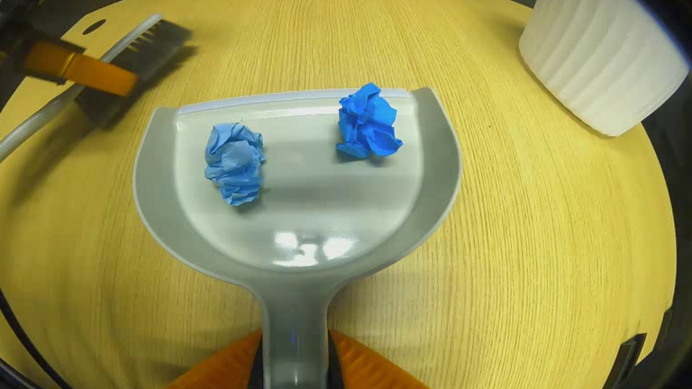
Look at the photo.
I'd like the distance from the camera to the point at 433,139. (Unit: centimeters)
18.7 centimeters.
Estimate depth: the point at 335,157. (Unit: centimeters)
19.5 centimeters.
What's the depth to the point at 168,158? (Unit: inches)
6.9 inches.
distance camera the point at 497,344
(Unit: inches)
6.9 inches.
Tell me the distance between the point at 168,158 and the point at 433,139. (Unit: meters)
0.186 meters.
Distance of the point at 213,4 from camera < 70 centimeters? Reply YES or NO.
YES.
